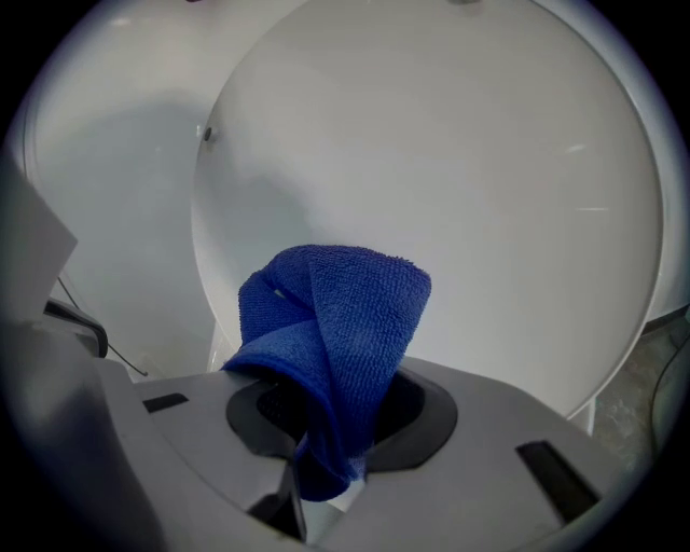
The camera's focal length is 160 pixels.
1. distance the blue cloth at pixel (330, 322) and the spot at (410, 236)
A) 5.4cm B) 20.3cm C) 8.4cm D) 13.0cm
C)
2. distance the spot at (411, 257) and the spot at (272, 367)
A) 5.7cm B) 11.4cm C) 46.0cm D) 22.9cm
B)
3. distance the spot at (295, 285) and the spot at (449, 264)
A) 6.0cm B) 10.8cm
B)
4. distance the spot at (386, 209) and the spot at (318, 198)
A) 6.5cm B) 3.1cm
A)
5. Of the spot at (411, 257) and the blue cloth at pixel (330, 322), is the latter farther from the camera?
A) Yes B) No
B)
